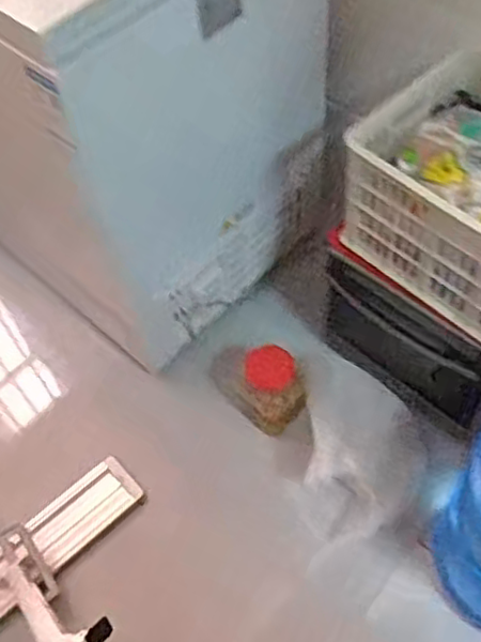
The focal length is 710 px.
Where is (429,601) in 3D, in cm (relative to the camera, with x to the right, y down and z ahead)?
(31.2, 46.3, 118.6)

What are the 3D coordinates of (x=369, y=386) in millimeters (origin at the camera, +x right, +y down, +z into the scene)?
(232, 118, 1279)

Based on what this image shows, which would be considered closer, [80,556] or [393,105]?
[393,105]

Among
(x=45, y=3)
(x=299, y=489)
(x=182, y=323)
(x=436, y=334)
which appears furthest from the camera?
(x=182, y=323)

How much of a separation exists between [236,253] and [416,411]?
17.67 inches

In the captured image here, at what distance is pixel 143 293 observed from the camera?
1.374 meters

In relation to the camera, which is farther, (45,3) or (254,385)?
(254,385)

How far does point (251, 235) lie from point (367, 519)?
56.0 cm

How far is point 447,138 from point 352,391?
0.480 m

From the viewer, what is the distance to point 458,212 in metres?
0.950

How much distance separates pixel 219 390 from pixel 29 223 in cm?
53.9

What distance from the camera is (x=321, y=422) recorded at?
1.250m

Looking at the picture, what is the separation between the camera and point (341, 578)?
1.225 meters

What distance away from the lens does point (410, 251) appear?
42.94 inches

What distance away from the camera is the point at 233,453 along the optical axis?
134.8 centimetres

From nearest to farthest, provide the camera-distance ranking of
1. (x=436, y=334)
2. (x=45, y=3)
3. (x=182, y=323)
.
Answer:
(x=45, y=3) → (x=436, y=334) → (x=182, y=323)

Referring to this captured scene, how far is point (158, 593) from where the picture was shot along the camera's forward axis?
122.7 centimetres

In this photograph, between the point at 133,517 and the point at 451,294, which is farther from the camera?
the point at 133,517

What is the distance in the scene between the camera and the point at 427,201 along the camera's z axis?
0.984 metres

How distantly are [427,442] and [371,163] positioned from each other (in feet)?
1.712

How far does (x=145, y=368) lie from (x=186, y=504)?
0.299m

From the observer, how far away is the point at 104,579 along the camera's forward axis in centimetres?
122.7

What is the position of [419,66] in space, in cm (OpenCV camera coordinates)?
(30.2, -42.9, 117.7)
